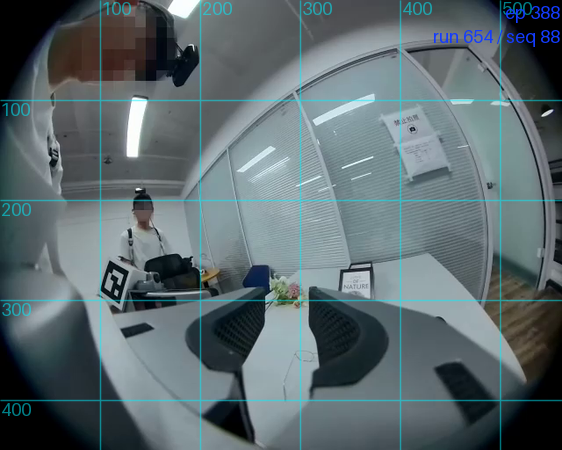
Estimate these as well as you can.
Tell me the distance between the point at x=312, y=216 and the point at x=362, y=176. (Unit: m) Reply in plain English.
Best guess: 0.485 m.
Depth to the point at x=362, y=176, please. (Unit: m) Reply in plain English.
Estimated at 0.825 m.
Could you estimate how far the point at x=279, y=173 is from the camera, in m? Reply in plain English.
It's about 1.212 m away.
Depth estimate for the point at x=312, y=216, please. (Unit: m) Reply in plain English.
Estimated at 1.071 m.
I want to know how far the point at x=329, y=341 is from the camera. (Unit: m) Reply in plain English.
That's 0.075 m.
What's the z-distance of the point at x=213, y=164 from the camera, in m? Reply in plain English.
Roughly 1.922 m from the viewpoint.
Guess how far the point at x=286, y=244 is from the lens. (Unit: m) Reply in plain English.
Close to 1.245 m.
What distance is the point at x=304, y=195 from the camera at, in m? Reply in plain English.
1.092 m from the camera.
